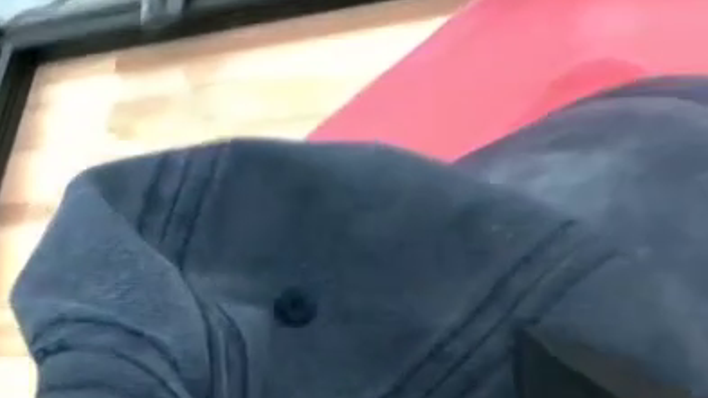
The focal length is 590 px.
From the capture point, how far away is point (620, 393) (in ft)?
0.25

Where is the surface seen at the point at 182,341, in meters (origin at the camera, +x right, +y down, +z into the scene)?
(-0.026, 0.021, 0.084)

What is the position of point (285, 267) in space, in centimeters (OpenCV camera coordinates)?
(-1.3, 1.3, 10.9)

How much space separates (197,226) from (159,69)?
0.785 feet

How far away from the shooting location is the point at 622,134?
16.1cm

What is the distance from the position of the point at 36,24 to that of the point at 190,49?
10.0cm

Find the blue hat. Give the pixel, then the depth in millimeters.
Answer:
[426, 339], 108 millimeters

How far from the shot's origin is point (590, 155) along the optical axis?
15.5 cm

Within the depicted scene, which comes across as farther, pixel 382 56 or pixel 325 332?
pixel 382 56

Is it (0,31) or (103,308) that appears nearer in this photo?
(103,308)

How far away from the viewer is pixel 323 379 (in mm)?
102

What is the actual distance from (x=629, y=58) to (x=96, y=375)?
233mm

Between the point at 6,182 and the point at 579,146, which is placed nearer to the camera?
the point at 579,146

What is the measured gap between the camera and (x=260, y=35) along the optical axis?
313 millimetres

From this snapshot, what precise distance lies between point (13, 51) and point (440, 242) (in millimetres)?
320

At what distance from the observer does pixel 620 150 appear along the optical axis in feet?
0.51

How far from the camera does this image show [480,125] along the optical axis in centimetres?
23.3

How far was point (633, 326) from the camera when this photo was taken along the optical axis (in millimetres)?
110
